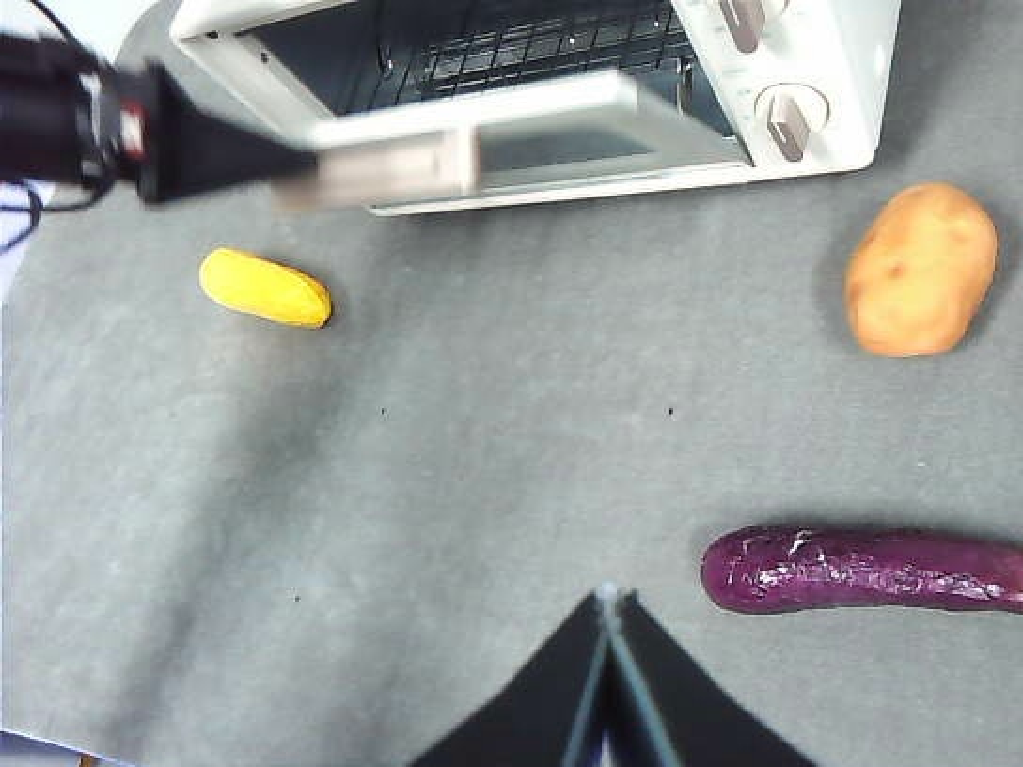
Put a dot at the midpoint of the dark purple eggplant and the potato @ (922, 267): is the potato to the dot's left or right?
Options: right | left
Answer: right
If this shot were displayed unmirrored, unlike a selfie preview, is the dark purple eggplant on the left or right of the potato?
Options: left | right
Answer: left
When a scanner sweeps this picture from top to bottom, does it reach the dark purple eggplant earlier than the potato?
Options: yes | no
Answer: no
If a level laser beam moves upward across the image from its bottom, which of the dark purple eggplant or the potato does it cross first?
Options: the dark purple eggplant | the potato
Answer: the dark purple eggplant
